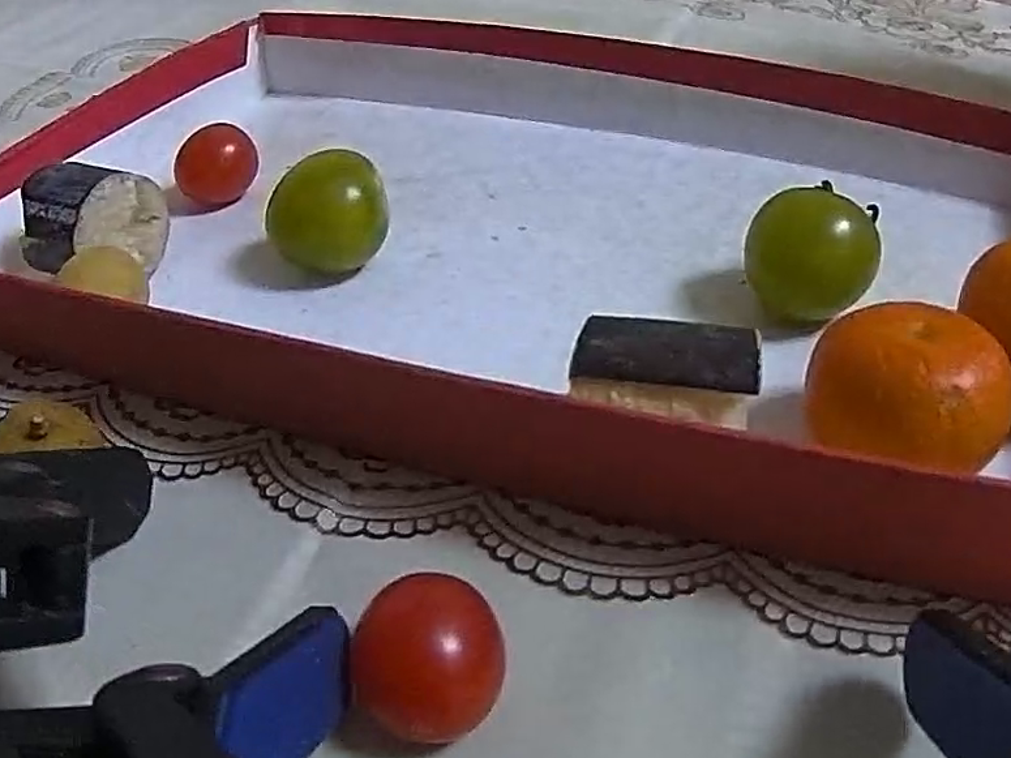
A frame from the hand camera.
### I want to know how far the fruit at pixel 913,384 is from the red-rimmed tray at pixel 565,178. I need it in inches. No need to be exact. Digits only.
6

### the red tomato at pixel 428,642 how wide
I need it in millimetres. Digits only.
24

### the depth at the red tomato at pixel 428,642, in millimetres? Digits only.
140

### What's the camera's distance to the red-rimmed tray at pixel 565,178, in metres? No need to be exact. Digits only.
0.31

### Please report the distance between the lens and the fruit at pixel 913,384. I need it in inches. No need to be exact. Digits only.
7

